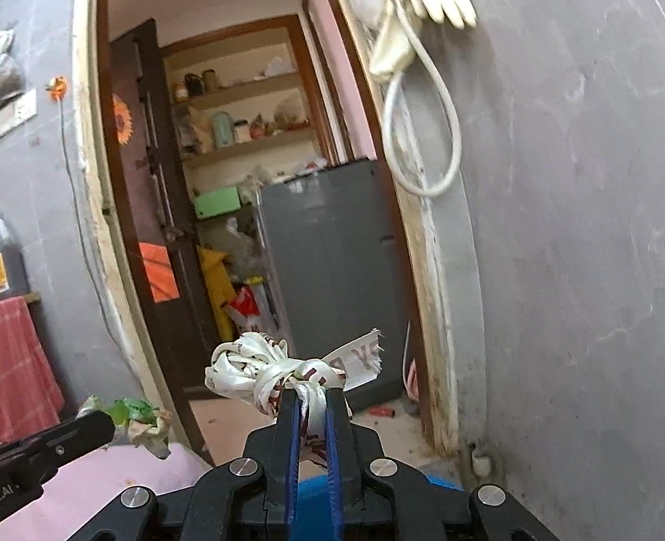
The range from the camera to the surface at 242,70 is 190.5cm.
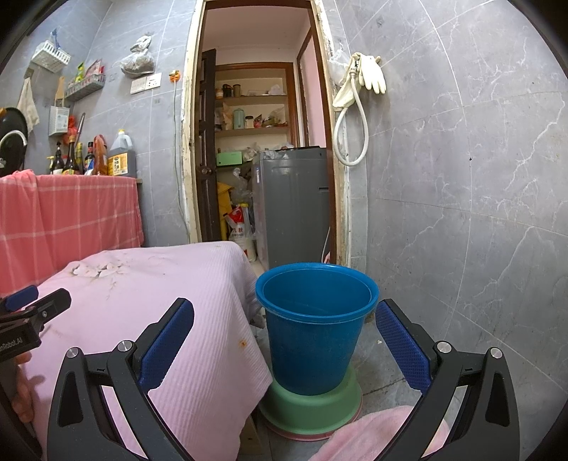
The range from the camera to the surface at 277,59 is 181.7cm.
